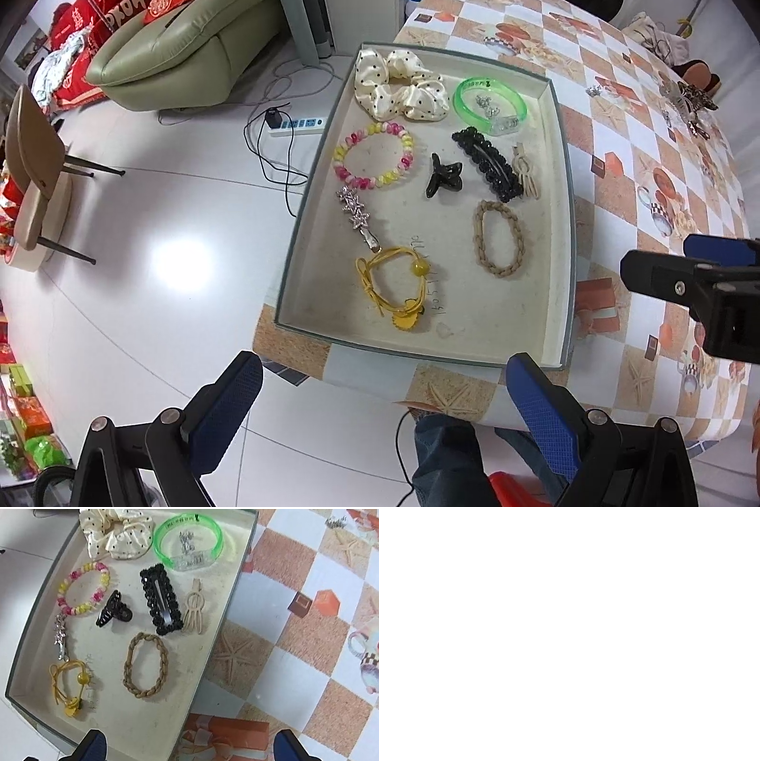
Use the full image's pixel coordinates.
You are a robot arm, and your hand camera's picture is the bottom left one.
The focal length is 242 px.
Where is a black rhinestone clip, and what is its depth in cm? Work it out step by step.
Location: (160, 599)
Endpoints: (146, 604), (175, 595)
Apparent size = sqrt((175 - 146)**2 + (604 - 595)**2) = 30 px
Real size ~ 3.1 cm
Depth = focal length * real size / apparent size = 242 * 3.1 / 30 = 25.0 cm
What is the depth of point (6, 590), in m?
1.00
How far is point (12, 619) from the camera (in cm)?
97.0
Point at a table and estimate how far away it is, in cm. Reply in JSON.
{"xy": [332, 652], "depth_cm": 21.6}
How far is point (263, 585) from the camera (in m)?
0.23
